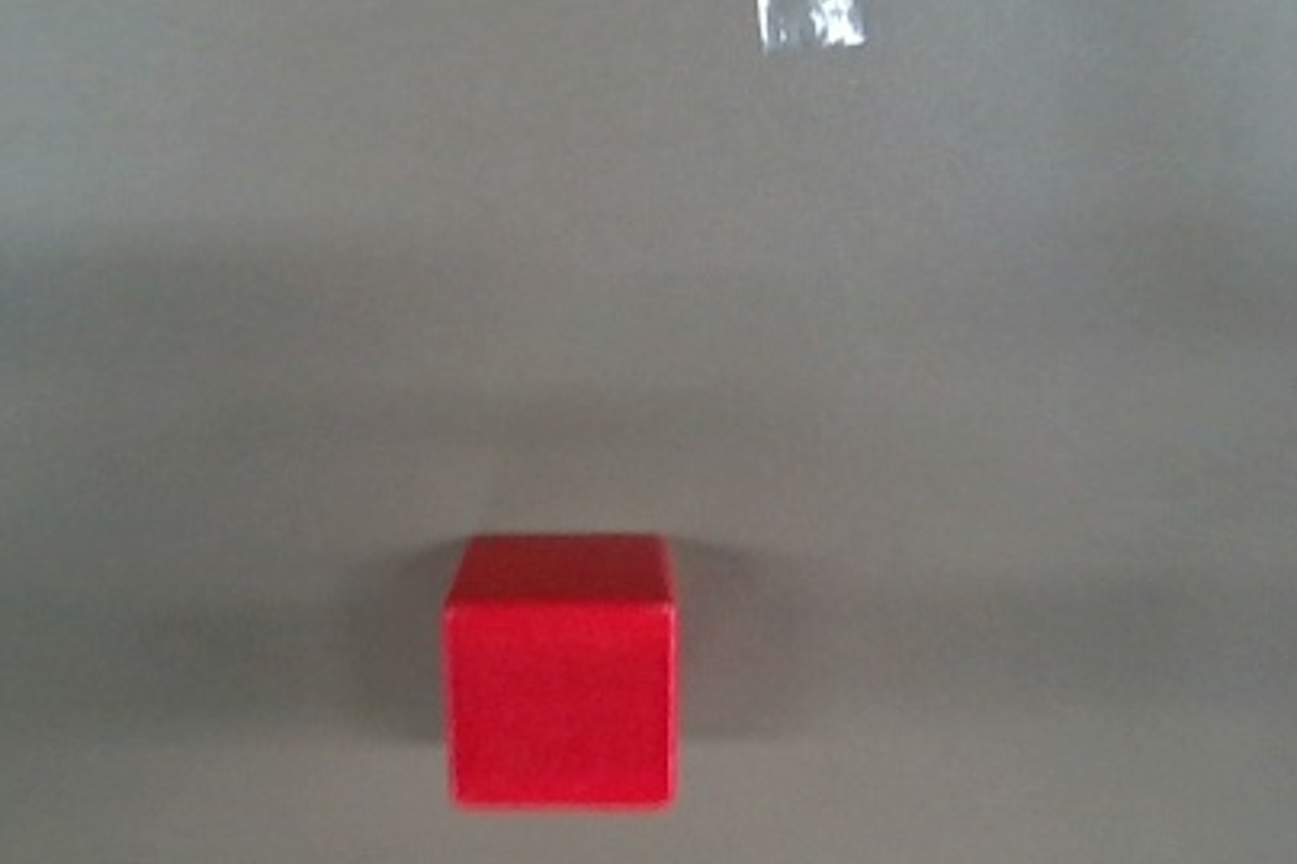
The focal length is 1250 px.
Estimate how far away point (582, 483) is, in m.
0.30
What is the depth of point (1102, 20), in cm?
27.2
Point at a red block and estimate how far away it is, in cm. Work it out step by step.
Position in the image: (557, 666)
Edge pixels: (560, 537), (560, 811)
Apparent size = 811 - 537 = 274 px
Actual size ~ 6.2 cm
Distance = focal length * actual size / apparent size = 1250 * 6.2 / 274 = 28.3 cm
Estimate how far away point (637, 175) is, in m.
0.28
